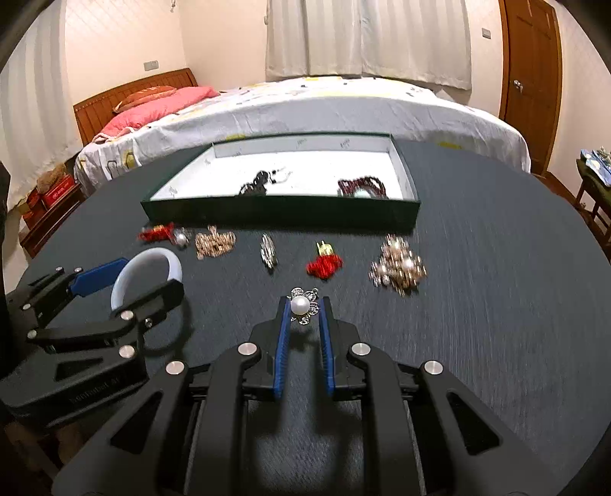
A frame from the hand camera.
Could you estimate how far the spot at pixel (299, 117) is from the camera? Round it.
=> I'd say 54 cm.
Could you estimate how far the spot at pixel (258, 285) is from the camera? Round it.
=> I'd say 18 cm.
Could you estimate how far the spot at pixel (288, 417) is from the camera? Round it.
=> I'd say 11 cm.
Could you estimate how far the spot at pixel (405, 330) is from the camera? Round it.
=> I'd say 14 cm.
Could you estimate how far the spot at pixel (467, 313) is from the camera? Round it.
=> I'd say 14 cm.
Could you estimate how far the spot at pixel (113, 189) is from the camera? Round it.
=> I'd say 45 cm.
